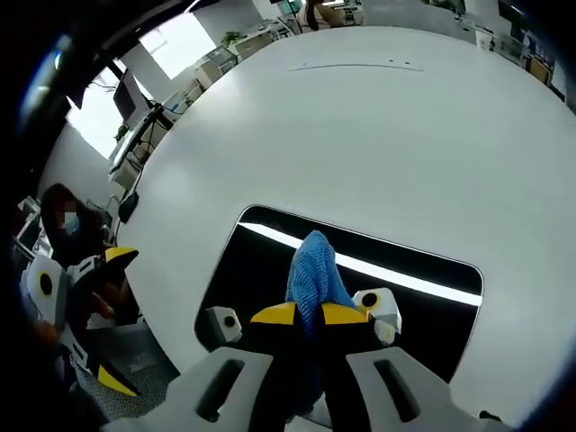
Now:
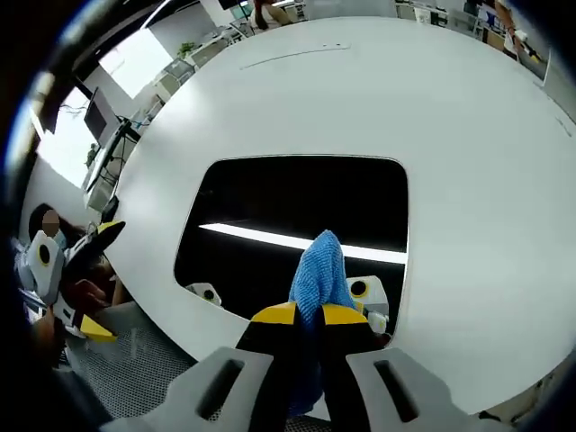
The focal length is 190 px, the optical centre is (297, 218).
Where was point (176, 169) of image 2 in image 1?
[205, 187]
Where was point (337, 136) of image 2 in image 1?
[416, 207]
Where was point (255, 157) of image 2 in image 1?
[309, 210]
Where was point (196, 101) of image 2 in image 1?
[237, 98]
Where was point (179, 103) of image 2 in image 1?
[218, 96]
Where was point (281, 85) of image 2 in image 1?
[343, 104]
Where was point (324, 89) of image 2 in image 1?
[399, 124]
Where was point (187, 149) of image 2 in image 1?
[220, 164]
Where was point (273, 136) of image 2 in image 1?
[334, 182]
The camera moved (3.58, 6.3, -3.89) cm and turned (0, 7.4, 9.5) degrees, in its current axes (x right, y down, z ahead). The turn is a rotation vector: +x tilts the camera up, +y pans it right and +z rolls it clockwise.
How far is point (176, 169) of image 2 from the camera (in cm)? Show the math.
In image 1: (205, 187)
Lens distortion: too large to triangulate
Depth by eye ≈ 26.6 cm
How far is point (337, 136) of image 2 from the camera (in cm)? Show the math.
In image 1: (416, 207)
Lens distortion: too large to triangulate
Depth by eye ≈ 18.5 cm
